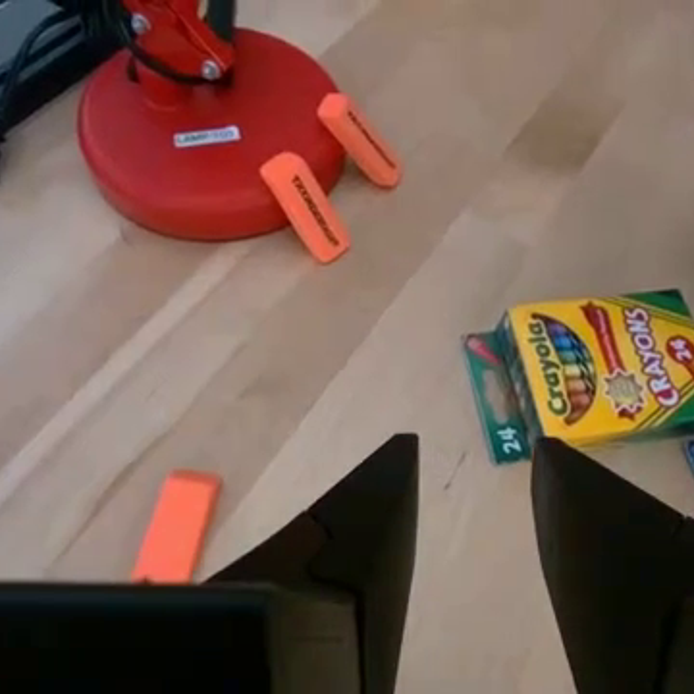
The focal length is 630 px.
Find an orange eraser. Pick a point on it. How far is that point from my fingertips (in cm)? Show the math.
Where the fingertips would meet: at (472, 462), depth: about 11.0 cm
Orange eraser: at (351, 128), depth: about 34.5 cm
Ahead = object depth - fingertip depth = 34.5 - 11.0 = 23.5 cm
Right of the fingertips: about -4.5 cm
Down from the fingertips: about -14.4 cm
Straight-line distance = sqrt(ahead^2 + right^2 + down^2) = sqrt(23.5^2 + (-4.5)^2 + (-14.4)^2) = 27.9 cm
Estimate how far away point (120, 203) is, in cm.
32.4
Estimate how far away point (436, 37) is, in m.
0.44
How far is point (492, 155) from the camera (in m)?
0.39
